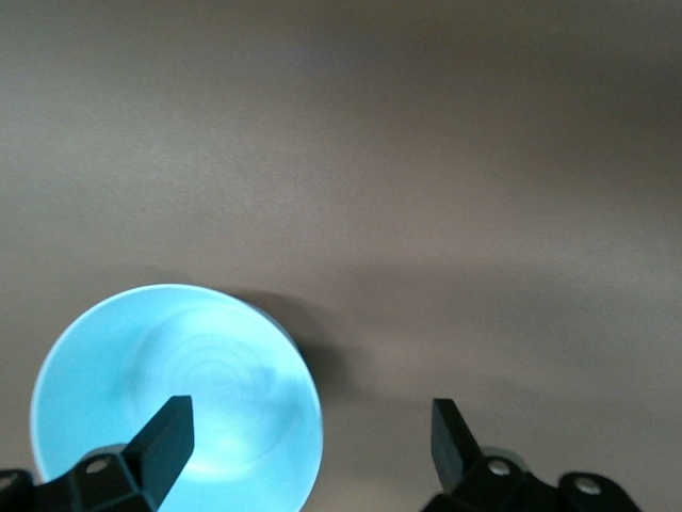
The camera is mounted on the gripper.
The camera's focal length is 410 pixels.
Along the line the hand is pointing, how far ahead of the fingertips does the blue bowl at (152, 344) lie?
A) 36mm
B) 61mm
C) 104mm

A)

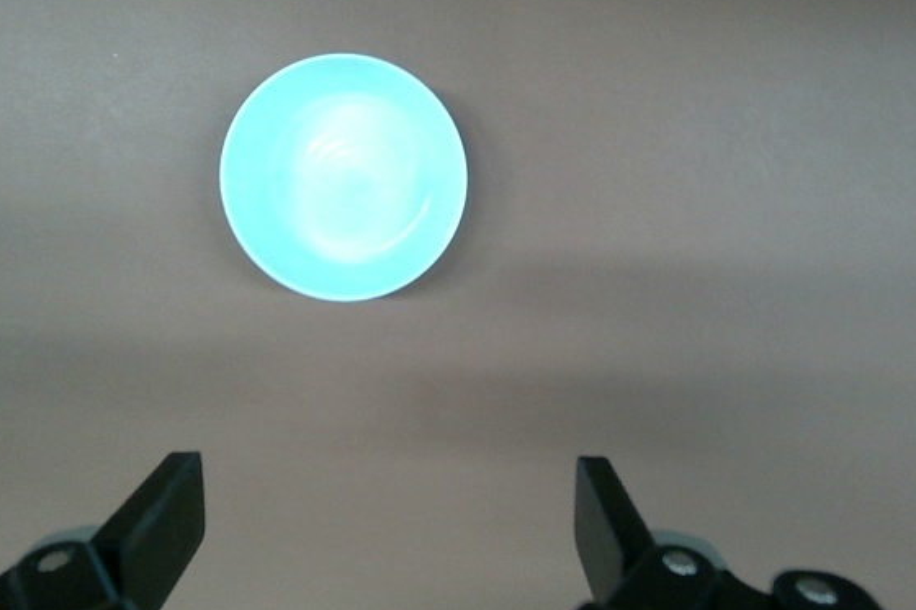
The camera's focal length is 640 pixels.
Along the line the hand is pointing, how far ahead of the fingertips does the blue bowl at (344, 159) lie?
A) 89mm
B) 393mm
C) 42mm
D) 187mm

D)

